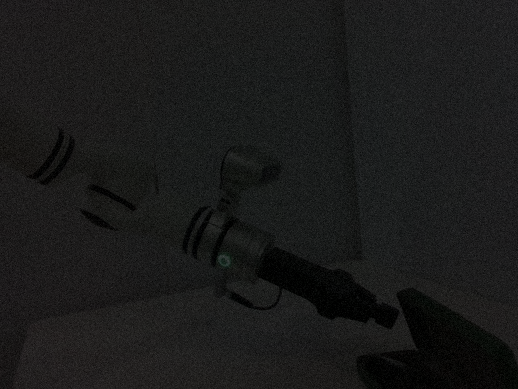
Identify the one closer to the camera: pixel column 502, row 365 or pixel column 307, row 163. pixel column 502, row 365
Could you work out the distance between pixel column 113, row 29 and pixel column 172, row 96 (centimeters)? 13.1 cm
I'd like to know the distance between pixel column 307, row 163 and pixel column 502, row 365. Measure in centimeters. 60.2 cm
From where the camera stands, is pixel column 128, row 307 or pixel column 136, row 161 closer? pixel column 136, row 161
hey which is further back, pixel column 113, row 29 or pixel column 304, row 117 pixel column 304, row 117
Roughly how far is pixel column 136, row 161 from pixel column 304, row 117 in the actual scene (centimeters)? 44.4 cm
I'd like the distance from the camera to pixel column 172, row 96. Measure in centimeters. 80.0 cm
